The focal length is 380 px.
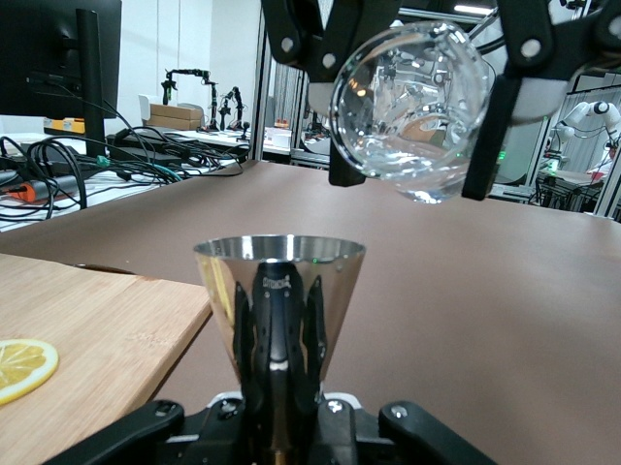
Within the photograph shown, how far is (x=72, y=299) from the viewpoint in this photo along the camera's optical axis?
0.295m

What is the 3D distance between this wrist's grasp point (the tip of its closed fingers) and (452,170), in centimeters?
12.5

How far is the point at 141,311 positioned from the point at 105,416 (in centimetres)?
10.7

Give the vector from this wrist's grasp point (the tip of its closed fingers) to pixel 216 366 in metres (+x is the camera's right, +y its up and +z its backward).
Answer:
(-0.059, -0.031, -0.105)

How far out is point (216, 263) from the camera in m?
0.101

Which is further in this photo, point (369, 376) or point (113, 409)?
point (369, 376)

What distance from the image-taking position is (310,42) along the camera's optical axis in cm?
20.3

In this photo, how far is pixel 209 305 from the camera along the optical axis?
0.326 m

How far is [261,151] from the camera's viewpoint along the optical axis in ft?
4.300

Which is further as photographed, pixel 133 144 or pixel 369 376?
pixel 133 144

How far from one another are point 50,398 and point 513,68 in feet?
0.926

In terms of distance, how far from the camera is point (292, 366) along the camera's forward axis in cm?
10.1

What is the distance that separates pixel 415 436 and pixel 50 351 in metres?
0.232

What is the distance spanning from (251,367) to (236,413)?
0.022 metres

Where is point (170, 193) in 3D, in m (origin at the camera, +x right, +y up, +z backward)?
(-0.277, 0.084, -0.724)

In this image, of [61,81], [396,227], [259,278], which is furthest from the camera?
[61,81]

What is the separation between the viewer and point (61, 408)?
19.7 cm

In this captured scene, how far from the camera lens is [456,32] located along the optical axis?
0.190 m

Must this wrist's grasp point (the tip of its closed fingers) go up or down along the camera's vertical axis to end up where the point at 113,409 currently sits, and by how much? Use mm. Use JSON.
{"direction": "down", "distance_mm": 31}

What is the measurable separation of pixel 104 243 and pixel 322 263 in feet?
1.407

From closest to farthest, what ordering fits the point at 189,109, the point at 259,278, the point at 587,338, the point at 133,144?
the point at 259,278 < the point at 587,338 < the point at 133,144 < the point at 189,109

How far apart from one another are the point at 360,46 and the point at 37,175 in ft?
2.028

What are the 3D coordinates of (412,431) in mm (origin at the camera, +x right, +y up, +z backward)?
(27, -54, -103)

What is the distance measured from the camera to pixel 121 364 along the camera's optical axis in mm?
234

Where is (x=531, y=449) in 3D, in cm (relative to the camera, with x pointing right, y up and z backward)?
(13.8, -13.5, -23.6)

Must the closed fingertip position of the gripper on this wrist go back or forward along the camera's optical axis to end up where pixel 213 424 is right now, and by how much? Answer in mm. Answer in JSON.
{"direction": "back", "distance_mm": 58}

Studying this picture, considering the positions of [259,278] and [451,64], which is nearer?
[259,278]
